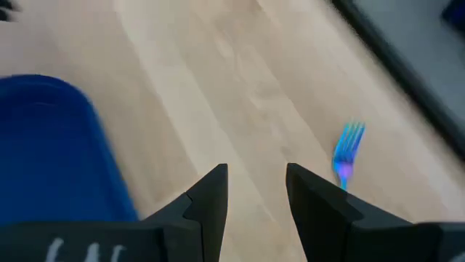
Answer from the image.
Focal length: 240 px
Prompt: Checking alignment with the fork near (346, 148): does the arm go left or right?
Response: right

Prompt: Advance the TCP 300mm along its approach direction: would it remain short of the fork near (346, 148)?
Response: nope

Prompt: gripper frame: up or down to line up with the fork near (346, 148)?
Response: down

